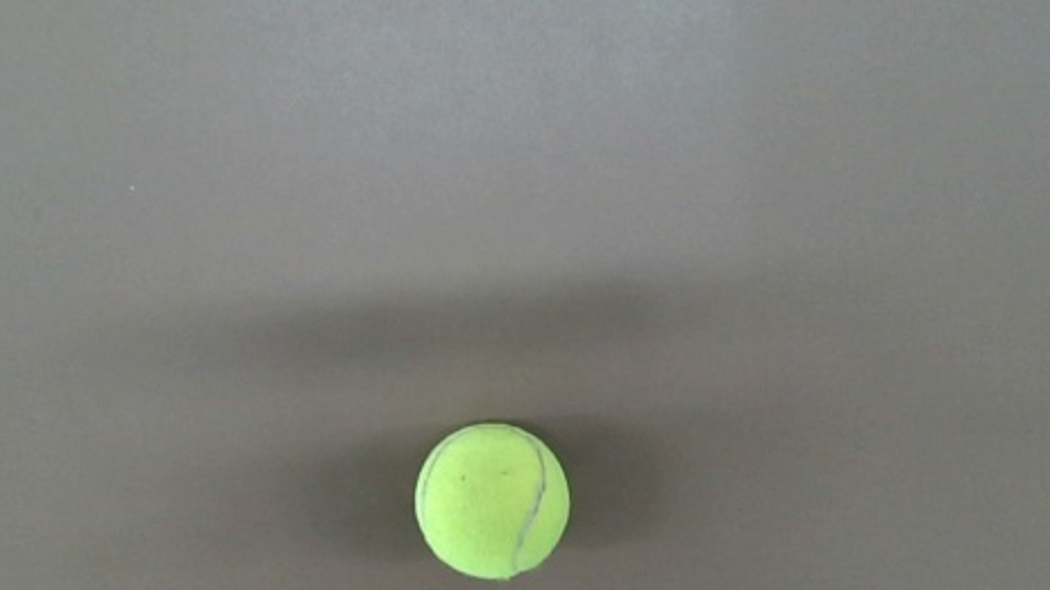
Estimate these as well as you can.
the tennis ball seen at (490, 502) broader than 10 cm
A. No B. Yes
A
